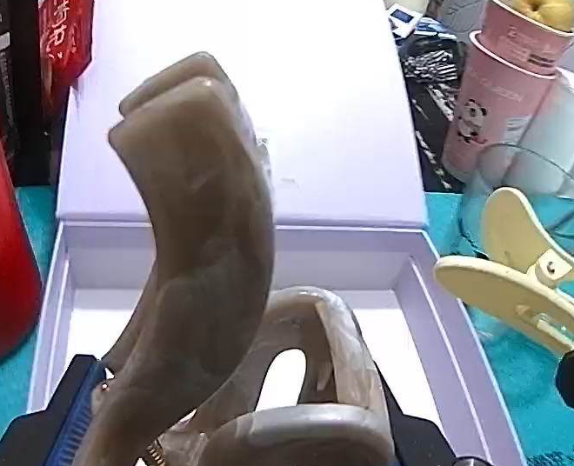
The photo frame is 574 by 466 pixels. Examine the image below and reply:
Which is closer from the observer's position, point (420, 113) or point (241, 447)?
point (241, 447)

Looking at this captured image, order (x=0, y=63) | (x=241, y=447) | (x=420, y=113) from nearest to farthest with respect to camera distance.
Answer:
(x=241, y=447) < (x=0, y=63) < (x=420, y=113)

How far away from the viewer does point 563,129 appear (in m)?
0.444

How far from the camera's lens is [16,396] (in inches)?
9.95

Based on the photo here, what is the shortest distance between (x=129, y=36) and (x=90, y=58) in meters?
0.033

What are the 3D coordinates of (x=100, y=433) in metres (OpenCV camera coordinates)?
(-0.030, 0.033, 0.080)

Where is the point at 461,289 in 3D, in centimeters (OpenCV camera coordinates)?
(4.2, 1.4, 12.3)

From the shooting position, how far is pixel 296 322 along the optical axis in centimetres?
9.9

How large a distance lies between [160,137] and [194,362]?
31mm

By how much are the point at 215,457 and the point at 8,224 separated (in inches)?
8.11

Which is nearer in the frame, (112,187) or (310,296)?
(310,296)

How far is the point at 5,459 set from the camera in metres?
0.073

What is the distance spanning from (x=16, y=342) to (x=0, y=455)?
0.222 metres

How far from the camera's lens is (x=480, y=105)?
445mm

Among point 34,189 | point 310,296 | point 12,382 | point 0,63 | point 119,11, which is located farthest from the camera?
point 34,189

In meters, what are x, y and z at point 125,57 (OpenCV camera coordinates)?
(-0.100, -0.112, 0.314)

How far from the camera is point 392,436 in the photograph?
9.0 cm

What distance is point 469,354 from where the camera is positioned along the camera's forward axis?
0.904ft

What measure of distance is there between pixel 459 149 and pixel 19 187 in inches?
15.25

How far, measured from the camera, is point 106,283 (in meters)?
0.309

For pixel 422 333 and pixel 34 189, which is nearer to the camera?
pixel 422 333

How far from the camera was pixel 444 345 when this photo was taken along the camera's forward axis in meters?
0.298

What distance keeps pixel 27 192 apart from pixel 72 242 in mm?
110
